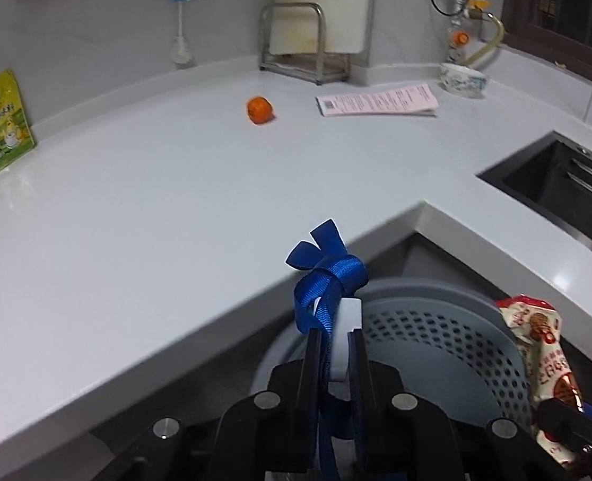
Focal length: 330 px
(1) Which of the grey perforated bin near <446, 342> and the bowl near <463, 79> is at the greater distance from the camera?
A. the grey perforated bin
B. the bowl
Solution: B
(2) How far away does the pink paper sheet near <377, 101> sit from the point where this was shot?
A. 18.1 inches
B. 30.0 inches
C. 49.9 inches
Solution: A
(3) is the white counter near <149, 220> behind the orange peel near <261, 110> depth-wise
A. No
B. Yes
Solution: A
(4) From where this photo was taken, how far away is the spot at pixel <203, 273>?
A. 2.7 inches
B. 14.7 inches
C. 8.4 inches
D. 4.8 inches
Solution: C
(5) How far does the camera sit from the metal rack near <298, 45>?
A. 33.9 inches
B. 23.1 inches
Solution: B
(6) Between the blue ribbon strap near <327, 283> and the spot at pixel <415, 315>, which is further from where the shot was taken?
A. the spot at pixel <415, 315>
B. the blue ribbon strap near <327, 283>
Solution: A
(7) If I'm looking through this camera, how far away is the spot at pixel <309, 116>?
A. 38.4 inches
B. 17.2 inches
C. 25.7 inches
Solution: B
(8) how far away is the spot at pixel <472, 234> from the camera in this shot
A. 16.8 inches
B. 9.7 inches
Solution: B
